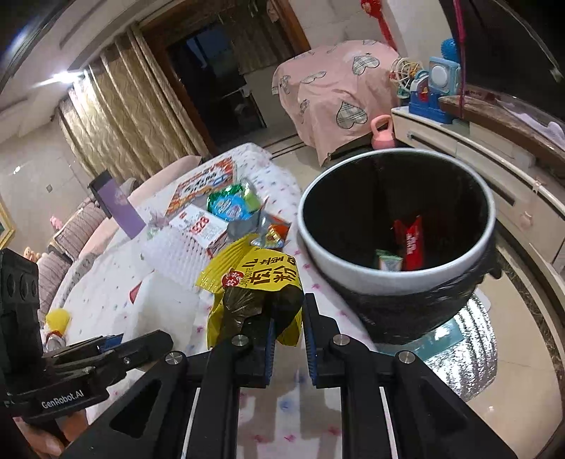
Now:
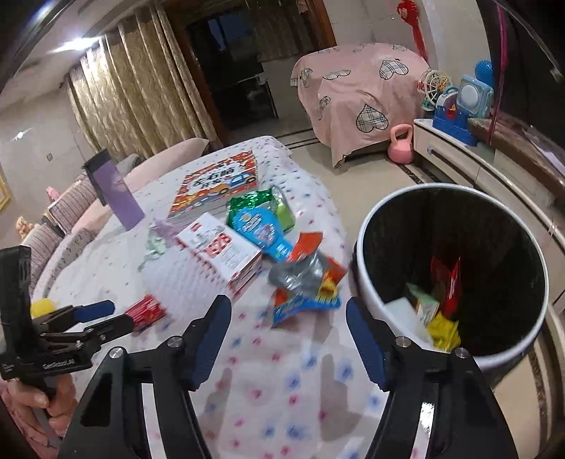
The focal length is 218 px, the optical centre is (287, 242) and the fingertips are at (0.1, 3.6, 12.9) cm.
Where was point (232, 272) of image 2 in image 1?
[209, 242]
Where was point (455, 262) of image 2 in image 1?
[414, 220]
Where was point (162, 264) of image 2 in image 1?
[157, 243]
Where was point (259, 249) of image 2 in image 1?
[229, 223]
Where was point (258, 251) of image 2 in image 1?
[228, 225]
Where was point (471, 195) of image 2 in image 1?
[414, 154]
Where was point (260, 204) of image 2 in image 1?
[233, 193]
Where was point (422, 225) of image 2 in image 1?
[374, 190]
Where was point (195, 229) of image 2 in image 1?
[182, 217]
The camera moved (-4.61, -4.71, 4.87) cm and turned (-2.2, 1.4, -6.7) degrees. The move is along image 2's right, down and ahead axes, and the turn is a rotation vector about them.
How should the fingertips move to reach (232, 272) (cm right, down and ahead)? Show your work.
In image 1: (209, 242)
Lens distortion: small
With the camera's turn undone = (209, 242) rotated by (2.2, -1.4, 6.7) degrees = (204, 224)
Disparity in y = 224 - 272 = -48 px
Pixels from centre = 224 - 242 = -18 px
Depth = (focal length * move down - pixels from centre * move ahead) / disparity = (218 * (-4.71) - (-18) * 4.87) / (-48) = (-1026.78 - (-87.66)) / (-48) = -939.12 / (-48) = 19.6 cm
Right of the camera ~ -5.1 cm
Down from the camera ~ 2.8 cm
From the fingertips = (right, down, depth) - fingertips = (-5.1, 2.8, 19.6) - (0.1, 3.6, 12.9) = (-5.2, -0.8, 6.7) cm
If I closed now, would that point be between the fingertips? no
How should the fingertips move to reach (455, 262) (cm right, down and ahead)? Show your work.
In image 1: (414, 220)
Lens distortion: too large to triangulate
Depth ~ 22.9 cm
Right of the camera ~ 22.9 cm
Down from the camera ~ 2.8 cm
From the fingertips = (right, down, depth) - fingertips = (22.9, 2.8, 22.9) - (0.1, 3.6, 12.9) = (22.8, -0.8, 10.0) cm
If I closed now, would that point be between the fingertips? no
